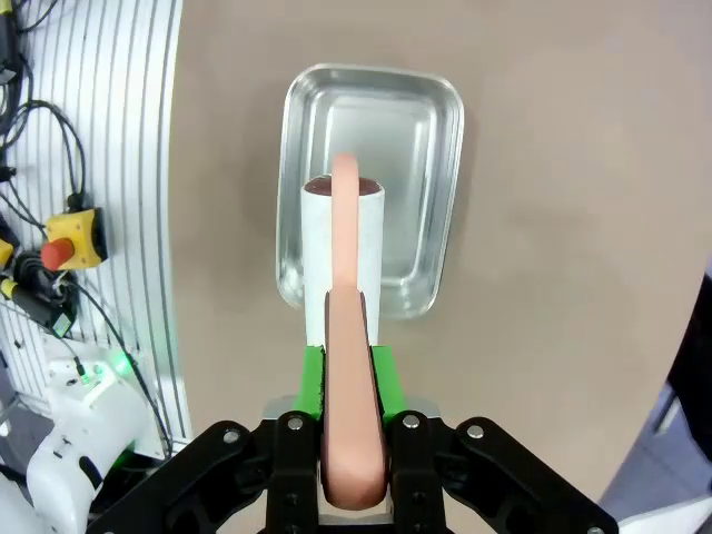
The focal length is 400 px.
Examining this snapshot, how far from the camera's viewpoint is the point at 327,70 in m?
0.261

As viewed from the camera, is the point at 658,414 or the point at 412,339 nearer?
the point at 412,339

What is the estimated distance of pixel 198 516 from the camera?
0.082 meters

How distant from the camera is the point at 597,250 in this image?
0.355m

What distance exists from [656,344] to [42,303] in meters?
0.870

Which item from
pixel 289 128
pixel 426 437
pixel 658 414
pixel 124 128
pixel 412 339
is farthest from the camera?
pixel 658 414

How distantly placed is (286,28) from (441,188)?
0.191 metres

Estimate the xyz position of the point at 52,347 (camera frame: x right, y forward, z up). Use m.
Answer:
(-0.549, 0.572, -0.132)

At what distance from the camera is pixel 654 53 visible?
0.930 ft

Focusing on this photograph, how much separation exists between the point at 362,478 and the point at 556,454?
1.545 ft

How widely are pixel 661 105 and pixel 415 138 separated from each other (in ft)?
0.882

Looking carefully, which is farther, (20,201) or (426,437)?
(20,201)

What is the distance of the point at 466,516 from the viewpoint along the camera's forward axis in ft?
1.591

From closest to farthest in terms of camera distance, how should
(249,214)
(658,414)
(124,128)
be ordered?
1. (249,214)
2. (124,128)
3. (658,414)

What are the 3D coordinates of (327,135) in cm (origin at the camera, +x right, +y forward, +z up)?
(-2.5, 32.8, 11.8)

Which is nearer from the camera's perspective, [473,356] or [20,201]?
[473,356]

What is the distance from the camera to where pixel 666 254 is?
35.2 centimetres

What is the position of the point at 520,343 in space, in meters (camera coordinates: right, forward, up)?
(0.168, 0.389, -0.071)

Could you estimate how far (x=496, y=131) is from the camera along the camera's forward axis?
323mm

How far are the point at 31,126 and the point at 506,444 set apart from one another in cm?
71.8

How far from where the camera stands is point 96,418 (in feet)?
1.635

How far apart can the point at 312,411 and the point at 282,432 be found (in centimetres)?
1.4

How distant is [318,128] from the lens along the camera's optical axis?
12.80 inches
